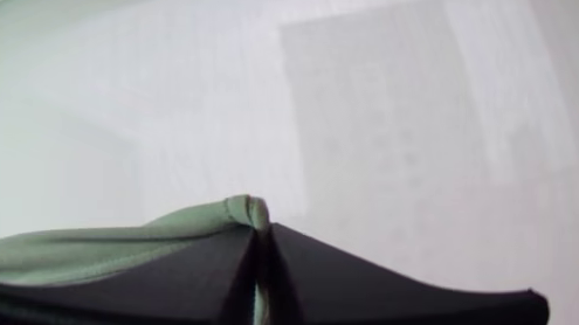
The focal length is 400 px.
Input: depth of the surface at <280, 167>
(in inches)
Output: 20.4
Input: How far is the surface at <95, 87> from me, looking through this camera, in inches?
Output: 22.2
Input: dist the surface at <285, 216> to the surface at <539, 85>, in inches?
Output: 16.0
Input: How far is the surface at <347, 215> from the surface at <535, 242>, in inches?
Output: 10.6
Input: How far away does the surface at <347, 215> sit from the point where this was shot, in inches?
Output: 19.8
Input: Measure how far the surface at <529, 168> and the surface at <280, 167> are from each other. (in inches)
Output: 13.5
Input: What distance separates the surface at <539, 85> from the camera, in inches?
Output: 19.4
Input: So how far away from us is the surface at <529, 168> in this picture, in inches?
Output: 19.0
